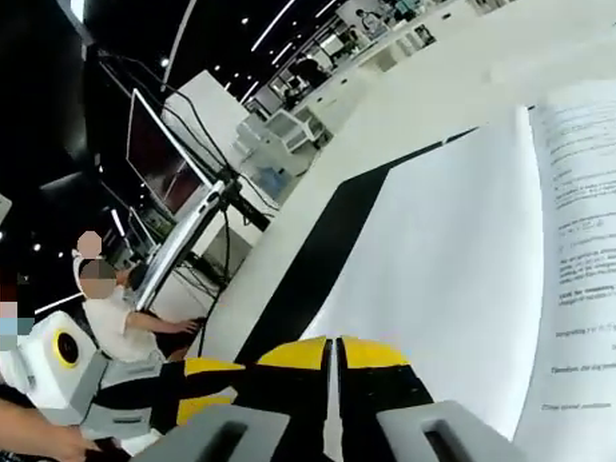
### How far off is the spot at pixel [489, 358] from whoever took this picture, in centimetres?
10.2 cm

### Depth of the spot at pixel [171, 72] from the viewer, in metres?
3.549 m

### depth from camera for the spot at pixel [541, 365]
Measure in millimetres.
78 mm

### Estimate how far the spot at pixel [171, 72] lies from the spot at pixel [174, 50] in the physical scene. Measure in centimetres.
75.0 cm

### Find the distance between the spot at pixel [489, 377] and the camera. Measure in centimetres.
9.6 cm

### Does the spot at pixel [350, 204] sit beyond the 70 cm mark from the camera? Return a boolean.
False

